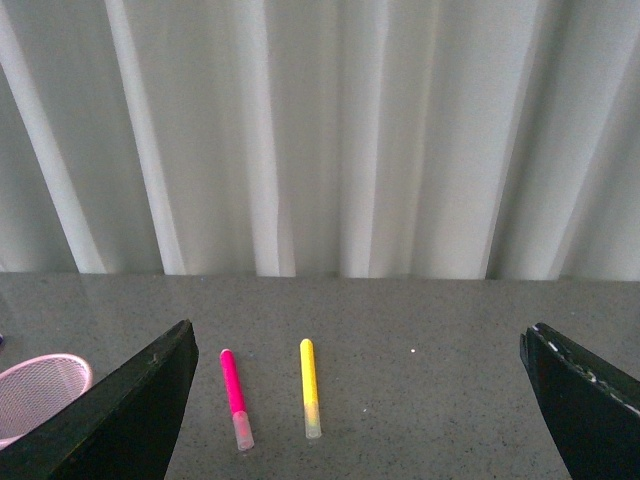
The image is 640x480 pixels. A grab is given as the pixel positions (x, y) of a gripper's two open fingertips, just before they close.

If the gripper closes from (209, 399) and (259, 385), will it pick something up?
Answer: Yes

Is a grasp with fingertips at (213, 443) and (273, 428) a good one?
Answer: No

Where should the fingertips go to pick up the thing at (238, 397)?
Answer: [[219, 400], [251, 391]]

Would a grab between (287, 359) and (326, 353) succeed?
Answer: Yes

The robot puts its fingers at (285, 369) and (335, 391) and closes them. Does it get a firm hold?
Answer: Yes

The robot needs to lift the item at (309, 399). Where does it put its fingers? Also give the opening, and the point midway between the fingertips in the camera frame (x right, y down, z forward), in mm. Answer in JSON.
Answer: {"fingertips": [[294, 382], [325, 380]], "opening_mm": 35, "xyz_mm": [-12, 156, 453]}

